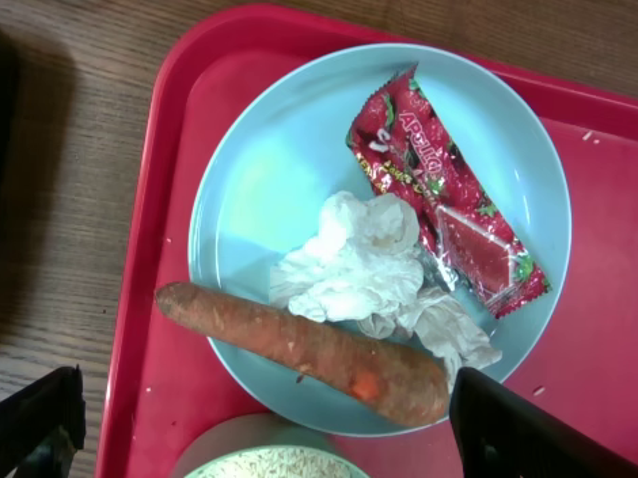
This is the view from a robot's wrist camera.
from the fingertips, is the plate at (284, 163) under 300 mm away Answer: yes
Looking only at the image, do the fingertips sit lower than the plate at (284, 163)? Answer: Yes.
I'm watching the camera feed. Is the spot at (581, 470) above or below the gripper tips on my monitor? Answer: In the picture, the spot at (581, 470) is below the gripper tips.
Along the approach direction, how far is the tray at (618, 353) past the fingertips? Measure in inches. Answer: The tray at (618, 353) is 5.0 in ahead.
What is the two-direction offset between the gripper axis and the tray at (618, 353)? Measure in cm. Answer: In the gripper's own frame, pointing the fingers straight at the tray at (618, 353) calls for a shift of 20.2 cm to the right and 10.1 cm down.
